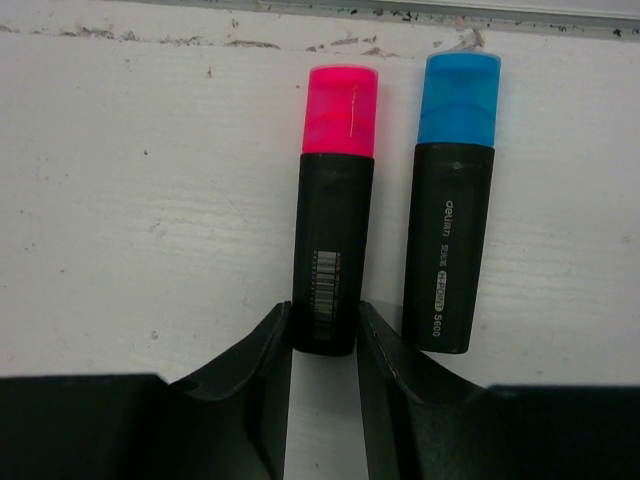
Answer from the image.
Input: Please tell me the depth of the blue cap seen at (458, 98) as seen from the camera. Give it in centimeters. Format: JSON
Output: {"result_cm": 13.5}
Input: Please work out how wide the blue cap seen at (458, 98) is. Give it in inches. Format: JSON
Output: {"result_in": 1.0}
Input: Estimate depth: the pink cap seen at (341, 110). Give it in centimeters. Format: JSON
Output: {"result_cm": 13.8}
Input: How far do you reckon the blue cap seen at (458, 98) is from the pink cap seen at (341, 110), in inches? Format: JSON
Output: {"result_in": 1.6}
